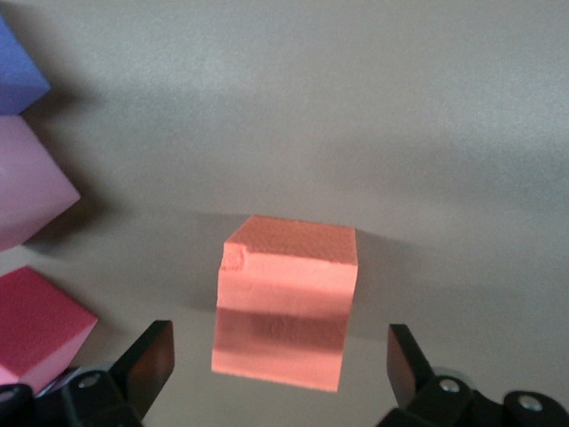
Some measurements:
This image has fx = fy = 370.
For a person facing the camera, which one is on their right, the pale pink block at 287,271 or the purple block at 23,84?
The purple block
Answer true or false: the purple block at 23,84 is to the right of the pale pink block at 287,271.
False
